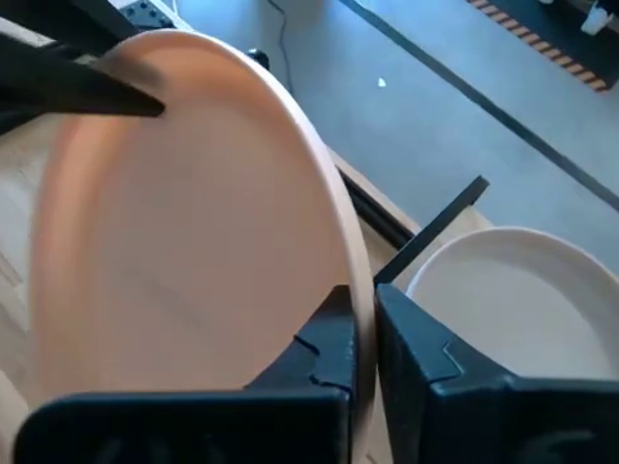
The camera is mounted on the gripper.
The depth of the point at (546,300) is 0.31 m.
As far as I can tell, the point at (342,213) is 0.10 m from the camera.
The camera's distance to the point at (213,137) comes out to 0.15 m.
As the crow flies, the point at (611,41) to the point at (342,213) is 2.73 m.
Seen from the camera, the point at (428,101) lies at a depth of 1.79 m.
